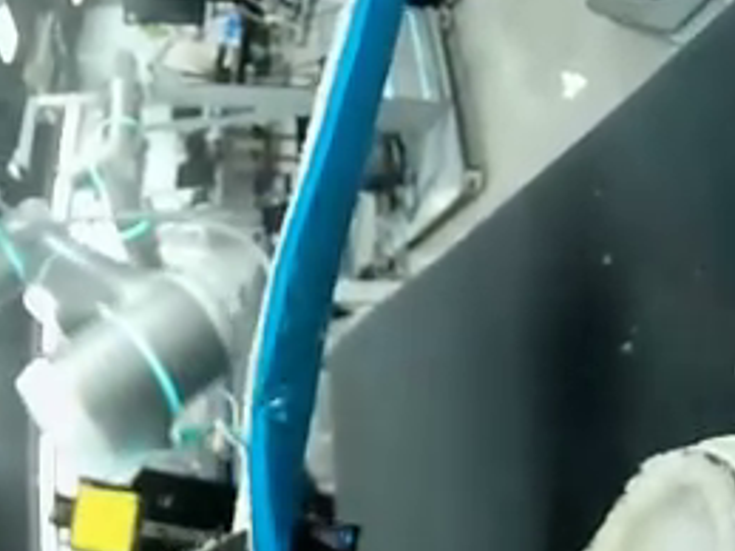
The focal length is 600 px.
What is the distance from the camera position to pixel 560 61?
1.468 meters

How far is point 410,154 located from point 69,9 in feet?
13.553

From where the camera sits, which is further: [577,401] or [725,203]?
[577,401]

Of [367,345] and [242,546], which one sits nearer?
[242,546]

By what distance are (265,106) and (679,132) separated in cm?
211.0

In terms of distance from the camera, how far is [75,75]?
4.650 meters

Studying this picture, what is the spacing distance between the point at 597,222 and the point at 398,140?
2.144 meters

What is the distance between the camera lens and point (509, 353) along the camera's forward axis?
1.174 feet

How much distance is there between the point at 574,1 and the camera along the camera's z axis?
1379mm

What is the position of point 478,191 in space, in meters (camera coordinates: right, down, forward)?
(0.363, -0.273, 1.923)

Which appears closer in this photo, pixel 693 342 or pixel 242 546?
pixel 242 546

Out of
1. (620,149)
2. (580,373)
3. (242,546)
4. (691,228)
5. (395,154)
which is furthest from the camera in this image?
(395,154)

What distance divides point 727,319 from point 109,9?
18.567 ft

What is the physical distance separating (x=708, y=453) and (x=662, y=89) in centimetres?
15.2

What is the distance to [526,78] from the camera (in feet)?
5.348

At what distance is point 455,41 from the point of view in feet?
6.791

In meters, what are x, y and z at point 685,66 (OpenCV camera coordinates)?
(0.135, -0.088, 0.215)

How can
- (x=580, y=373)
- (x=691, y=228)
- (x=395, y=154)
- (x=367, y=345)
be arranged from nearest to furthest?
(x=691, y=228)
(x=580, y=373)
(x=367, y=345)
(x=395, y=154)

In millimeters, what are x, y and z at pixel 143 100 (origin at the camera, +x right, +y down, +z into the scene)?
(-729, -599, 1854)

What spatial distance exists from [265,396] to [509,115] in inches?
70.10

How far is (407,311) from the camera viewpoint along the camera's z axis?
532 mm

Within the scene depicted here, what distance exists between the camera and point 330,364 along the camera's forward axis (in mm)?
802

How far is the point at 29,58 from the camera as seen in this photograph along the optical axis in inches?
171.17
